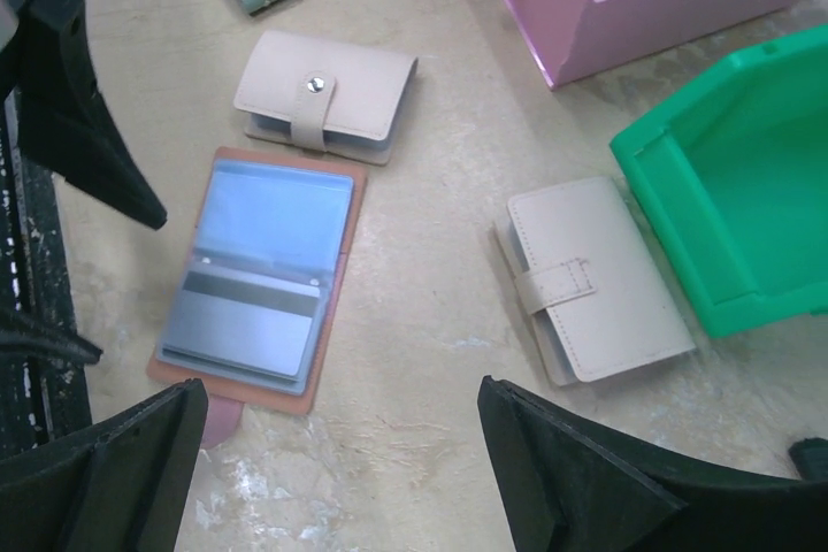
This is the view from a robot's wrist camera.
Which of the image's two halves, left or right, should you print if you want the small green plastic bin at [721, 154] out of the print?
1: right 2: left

2

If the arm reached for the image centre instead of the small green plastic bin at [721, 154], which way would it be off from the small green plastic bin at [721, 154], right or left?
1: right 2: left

2

